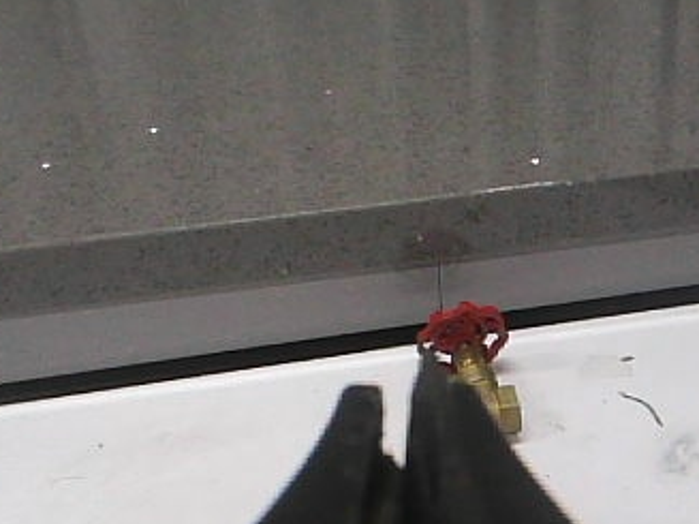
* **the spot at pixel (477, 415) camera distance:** 11.1 cm
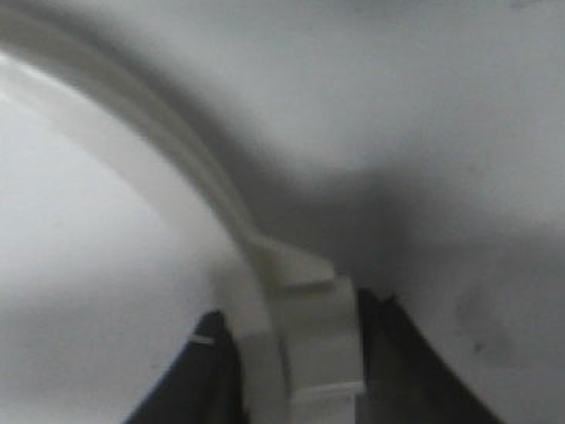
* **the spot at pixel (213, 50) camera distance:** 11.2 cm
